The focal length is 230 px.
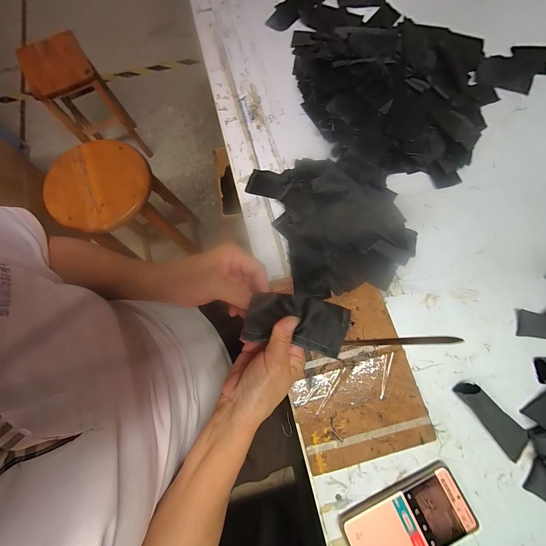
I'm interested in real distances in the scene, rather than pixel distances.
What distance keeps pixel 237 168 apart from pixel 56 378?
40.5 cm

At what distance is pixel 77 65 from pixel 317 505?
1618mm

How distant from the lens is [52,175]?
642 mm

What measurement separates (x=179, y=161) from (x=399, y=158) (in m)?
1.338

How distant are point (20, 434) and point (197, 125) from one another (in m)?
1.657

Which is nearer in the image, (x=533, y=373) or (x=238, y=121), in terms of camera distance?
(x=533, y=373)

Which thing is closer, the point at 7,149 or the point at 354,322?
the point at 354,322

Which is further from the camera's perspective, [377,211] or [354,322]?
[377,211]

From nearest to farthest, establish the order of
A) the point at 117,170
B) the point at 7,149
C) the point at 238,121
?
the point at 238,121, the point at 117,170, the point at 7,149

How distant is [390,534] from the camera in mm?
287

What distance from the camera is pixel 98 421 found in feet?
0.586

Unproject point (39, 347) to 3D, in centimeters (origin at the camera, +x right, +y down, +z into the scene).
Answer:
(-17.2, 5.5, 17.2)

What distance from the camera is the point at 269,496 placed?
765 millimetres

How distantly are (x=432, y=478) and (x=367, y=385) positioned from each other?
5.16 inches

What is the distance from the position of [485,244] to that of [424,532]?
0.427m

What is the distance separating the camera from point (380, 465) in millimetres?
320

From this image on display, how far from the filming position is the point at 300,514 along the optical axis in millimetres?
684

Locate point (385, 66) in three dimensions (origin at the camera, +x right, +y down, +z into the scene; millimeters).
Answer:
(194, -355, 401)

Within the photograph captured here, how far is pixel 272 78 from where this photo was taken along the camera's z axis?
516mm

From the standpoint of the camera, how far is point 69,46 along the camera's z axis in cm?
97.2

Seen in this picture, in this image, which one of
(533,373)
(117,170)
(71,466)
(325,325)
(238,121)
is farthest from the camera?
(117,170)

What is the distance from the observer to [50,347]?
178mm

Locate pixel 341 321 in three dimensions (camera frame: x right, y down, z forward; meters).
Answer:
(0.073, 0.052, 0.249)
